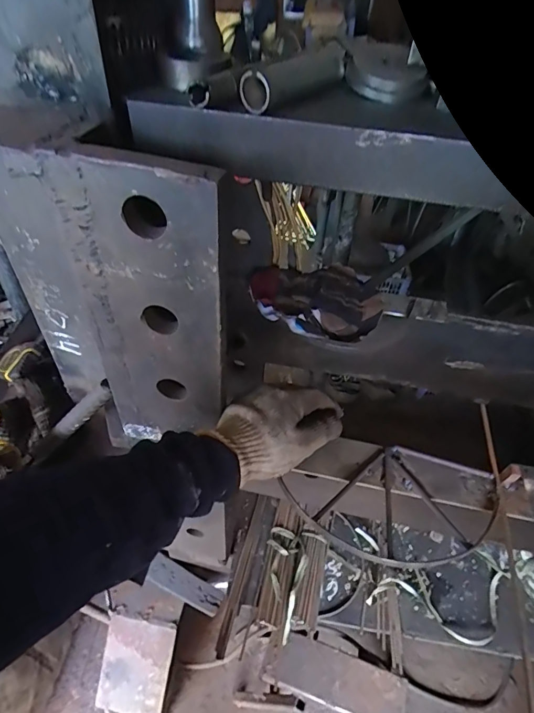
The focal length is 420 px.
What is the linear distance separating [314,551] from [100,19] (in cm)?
90.2

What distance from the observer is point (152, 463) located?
0.343 metres

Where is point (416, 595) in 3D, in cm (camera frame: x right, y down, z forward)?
(30.6, 48.8, 85.5)

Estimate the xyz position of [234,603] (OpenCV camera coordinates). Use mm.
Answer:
(-63, 486, 823)

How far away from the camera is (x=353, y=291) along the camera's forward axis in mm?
624

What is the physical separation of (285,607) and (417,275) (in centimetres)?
164.1

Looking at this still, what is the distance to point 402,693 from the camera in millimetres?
815

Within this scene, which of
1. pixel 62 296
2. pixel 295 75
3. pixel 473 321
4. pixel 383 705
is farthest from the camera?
pixel 383 705

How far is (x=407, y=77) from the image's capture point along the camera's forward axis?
0.347 metres

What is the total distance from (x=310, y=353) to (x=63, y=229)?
487 mm

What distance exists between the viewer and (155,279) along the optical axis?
12.85 inches

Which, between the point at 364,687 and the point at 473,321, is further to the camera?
the point at 364,687

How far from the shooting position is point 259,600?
2.736 feet

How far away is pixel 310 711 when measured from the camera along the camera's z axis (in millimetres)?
1016

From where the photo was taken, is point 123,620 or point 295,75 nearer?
point 295,75

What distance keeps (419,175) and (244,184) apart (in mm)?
307

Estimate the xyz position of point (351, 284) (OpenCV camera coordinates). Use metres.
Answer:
(0.128, -0.109, 0.636)

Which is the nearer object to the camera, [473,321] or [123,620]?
[473,321]

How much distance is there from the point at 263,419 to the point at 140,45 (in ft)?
1.129

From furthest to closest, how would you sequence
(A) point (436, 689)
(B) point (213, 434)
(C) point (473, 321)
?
(A) point (436, 689), (C) point (473, 321), (B) point (213, 434)

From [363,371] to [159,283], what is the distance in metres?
0.481

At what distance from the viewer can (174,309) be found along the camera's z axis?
13.65 inches

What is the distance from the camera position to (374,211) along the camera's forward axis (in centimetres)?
262.2
